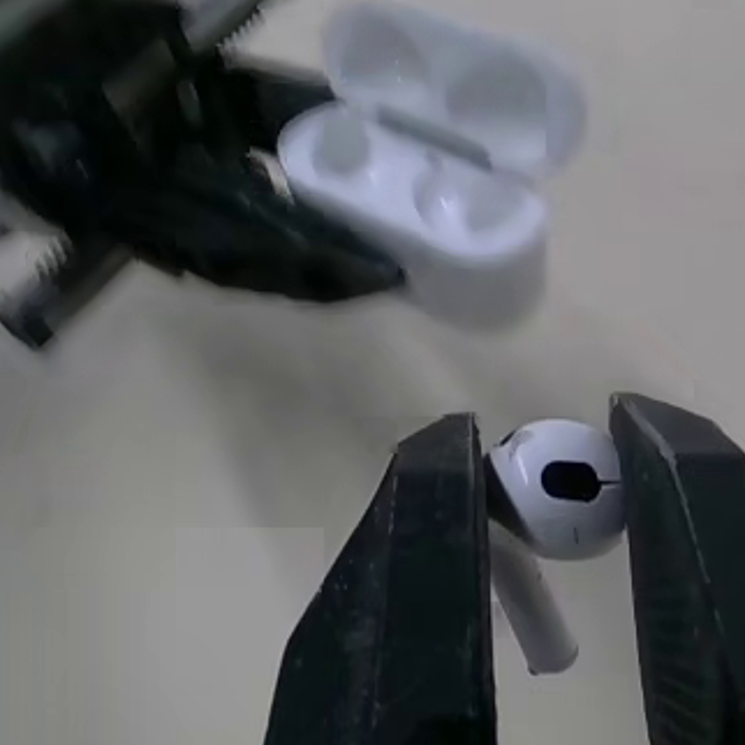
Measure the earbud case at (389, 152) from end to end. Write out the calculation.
Real size ~ 5.2 cm
Edge pixels: (289, 122), (542, 199)
Size in the image = sqrt((542 - 289)**2 + (199 - 122)**2) = 264 px
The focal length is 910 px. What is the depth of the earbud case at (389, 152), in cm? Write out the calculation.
Distance = focal length * real size / size in the image = 910 * 5.2 / 264 = 17.9 cm
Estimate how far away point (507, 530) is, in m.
0.09
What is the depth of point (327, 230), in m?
0.17
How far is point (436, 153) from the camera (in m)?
0.17
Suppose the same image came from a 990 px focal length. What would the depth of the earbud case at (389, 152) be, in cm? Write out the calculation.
Distance = focal length * real size / size in the image = 990 * 5.2 / 264 = 19.5 cm
